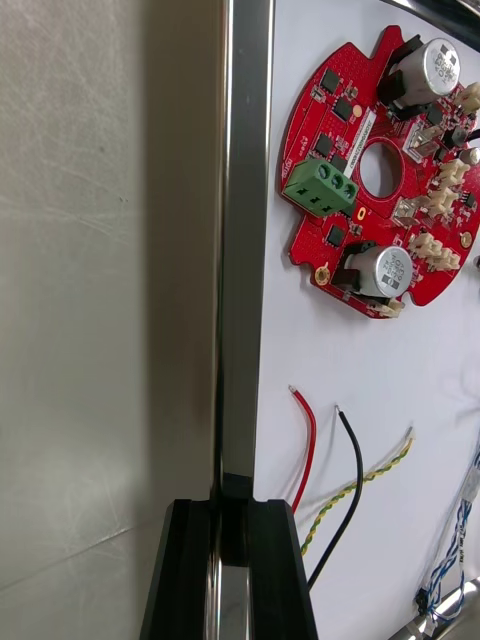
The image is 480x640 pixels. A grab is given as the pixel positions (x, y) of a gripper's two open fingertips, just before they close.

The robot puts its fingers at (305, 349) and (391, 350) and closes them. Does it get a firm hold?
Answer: No

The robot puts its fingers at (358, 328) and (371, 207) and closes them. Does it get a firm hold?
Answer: Yes

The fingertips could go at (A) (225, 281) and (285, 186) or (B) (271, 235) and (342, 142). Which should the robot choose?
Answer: B

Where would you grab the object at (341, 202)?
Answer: [[281, 235], [341, 151]]

